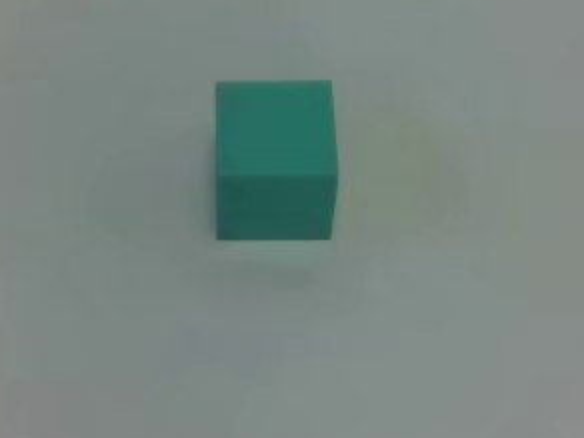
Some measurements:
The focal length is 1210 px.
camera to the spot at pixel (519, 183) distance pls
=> It's 0.442m away.
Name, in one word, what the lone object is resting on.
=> Surface
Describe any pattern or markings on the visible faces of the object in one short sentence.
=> Its visible faces are plain, with no clear pattern or markings.
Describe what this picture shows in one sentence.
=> A single teal-green cube sits on a plain, pale grey surface, seen from above at an angle.
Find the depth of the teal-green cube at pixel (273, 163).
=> Roughly 0.397m from the viewpoint.
